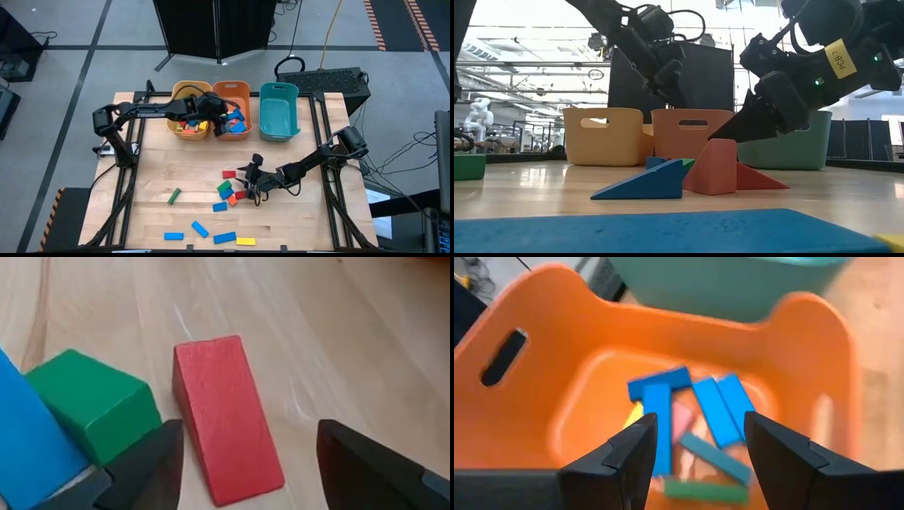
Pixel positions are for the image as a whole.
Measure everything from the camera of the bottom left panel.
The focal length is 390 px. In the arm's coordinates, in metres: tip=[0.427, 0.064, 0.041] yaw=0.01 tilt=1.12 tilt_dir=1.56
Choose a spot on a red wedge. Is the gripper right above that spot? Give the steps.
Red wedge: at (227, 418)
Going straight down, the gripper lands at: (238, 503)
Error right in the image ≈ -0.005 m
Error up in the image ≈ 0.028 m
Image right, in the arm's axes = (cos(yaw), sin(yaw)) = (cos(0.01), sin(0.01)) = (1.000, 0.010)
Image up, in the arm's axes = (-sin(yaw), cos(yaw)) = (-0.010, 1.000)
Move = error right × image right + error up × image up = -0.005 × (1.000, 0.010) + 0.028 × (-0.010, 1.000) = (-0.005, 0.028) m
Goal = tip + move = (0.427, 0.064) + (-0.005, 0.028) = (0.422, 0.092) m
Length of the move = √((-0.005)² + 0.028²) = 0.028 m
Lined up (within 0.02 m)? 0.028 ≥ 0.02, so no
